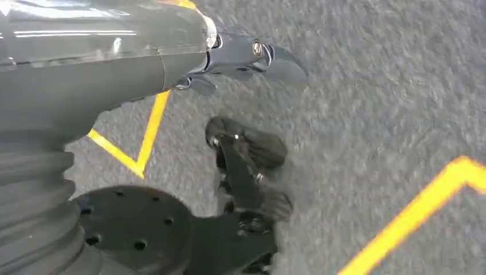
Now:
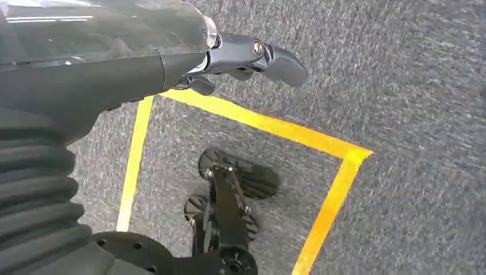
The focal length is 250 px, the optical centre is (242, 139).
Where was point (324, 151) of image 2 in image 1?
moved
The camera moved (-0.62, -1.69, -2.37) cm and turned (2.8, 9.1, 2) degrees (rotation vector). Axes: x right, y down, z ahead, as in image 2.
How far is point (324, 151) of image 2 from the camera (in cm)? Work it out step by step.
Same point in image 1: it moved, so can't triangulate
Depth ≈ 25.1 cm
